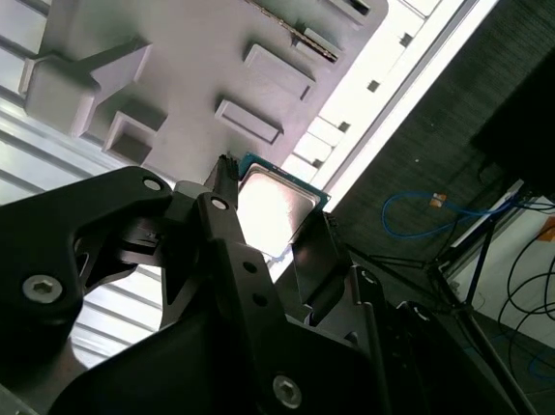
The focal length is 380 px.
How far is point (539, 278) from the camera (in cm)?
130.6
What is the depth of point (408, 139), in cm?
120.7
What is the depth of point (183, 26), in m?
0.29
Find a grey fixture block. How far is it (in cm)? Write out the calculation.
Pixel: (261, 60)
Edges: (249, 53), (309, 90)
Size in the image = sqrt((309 - 249)^2 + (90 - 53)^2) = 70 px
Real size: about 5.5 cm
Distance = focal length * real size / size in the image = 380 * 5.5 / 70 = 29.9 cm
